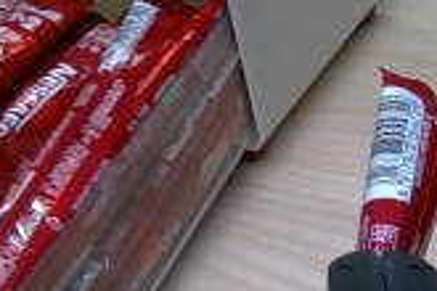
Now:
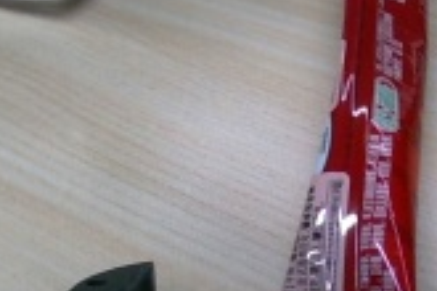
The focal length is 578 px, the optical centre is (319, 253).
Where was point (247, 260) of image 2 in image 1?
out of view
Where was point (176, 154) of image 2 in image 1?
out of view
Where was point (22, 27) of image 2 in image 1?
out of view
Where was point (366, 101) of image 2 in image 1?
out of view
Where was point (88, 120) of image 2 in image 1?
out of view
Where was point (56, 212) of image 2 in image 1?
out of view
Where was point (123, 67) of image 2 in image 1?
out of view
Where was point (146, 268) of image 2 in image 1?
on the gripper
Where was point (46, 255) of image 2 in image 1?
out of view
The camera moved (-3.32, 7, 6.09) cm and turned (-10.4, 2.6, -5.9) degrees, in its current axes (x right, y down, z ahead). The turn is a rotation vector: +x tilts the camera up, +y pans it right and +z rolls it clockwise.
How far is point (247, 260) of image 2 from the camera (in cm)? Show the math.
Same point in image 1: out of view, so can't triangulate
Depth by eye ≈ 11.4 cm
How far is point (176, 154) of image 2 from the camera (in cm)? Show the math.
Same point in image 1: out of view, so can't triangulate
Depth by eye ≈ 12.5 cm
